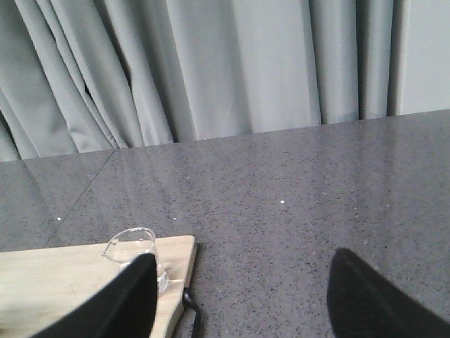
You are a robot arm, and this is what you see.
How far must the end effector travel sideways and vertically to aim directly at the wooden board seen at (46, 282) (inches)?
=> left 8.8, down 7.6
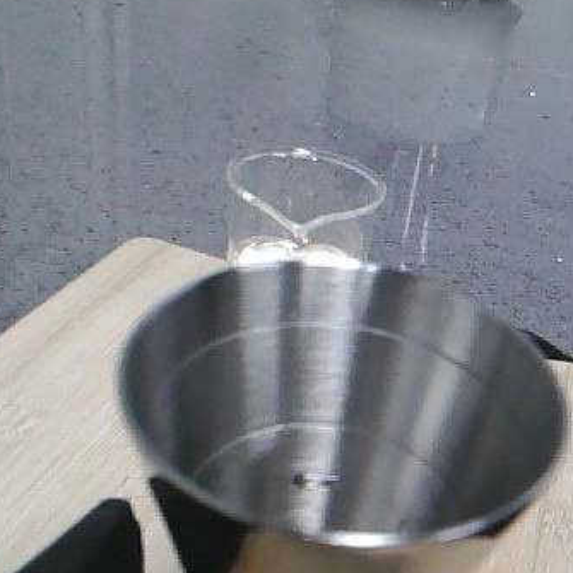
How far must the end effector travel sideways and vertically to aim directly at the jigger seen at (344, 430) (inches)?
=> left 0.1, up 0.6
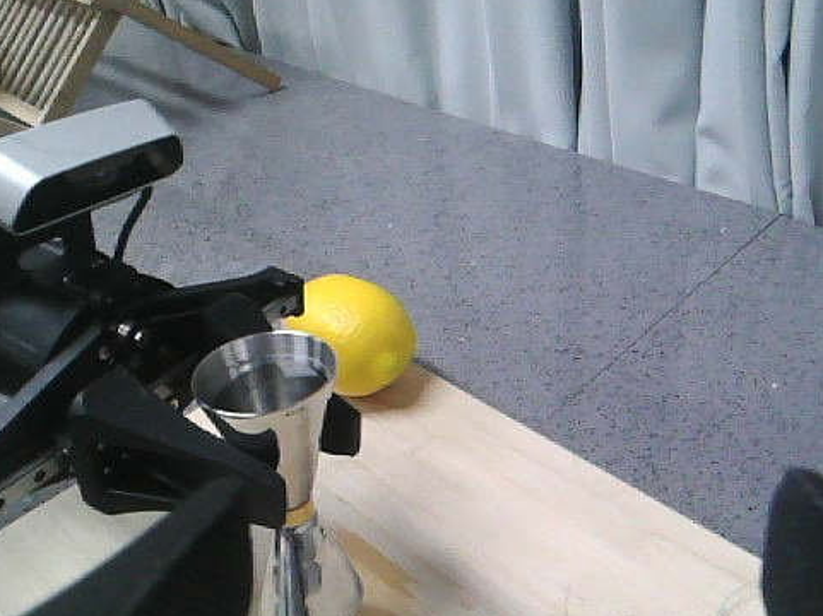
How far must the end effector travel sideways and vertically to aim directly at the wooden board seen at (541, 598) (inches)?
=> right 0.5, down 7.2
